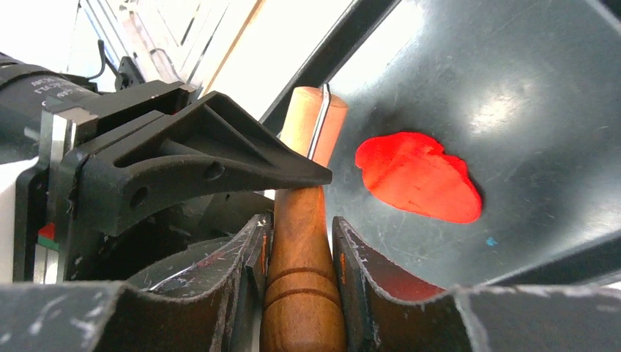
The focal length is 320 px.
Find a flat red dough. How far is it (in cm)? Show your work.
Position in the image: (417, 176)
Endpoints: (355, 157), (475, 187)
Apparent size = √((475 − 355)² + (187 − 157)²) = 124 px
True size ≈ 9.8 cm
Distance = focal length × true size / apparent size = 320 × 9.8 / 124 = 25.3 cm
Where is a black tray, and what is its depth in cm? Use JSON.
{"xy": [527, 95], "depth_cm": 19.8}
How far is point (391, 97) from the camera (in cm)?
25.4
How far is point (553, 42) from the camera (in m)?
0.19
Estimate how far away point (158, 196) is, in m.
0.10
